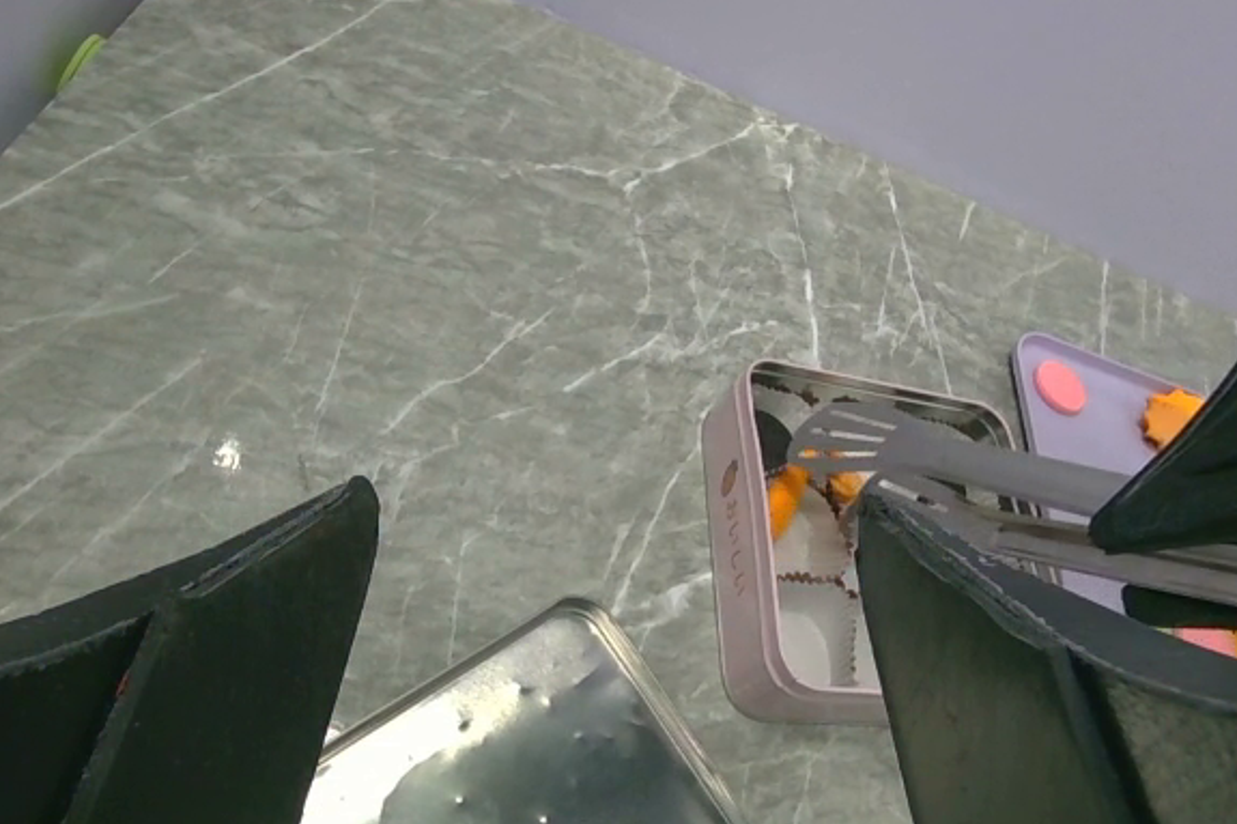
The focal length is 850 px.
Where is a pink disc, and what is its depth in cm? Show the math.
Pixel: (1059, 381)
Edge pixels: (1038, 366), (1081, 408)
Span in pixels = sqrt((1081 - 1038)^2 + (408 - 366)^2) = 60 px
Physical span: about 4.4 cm
Depth = focal length * physical span / span in pixels = 850 * 4.4 / 60 = 62.3 cm
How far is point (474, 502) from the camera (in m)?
0.42
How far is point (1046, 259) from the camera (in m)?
0.74
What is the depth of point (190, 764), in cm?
9.1
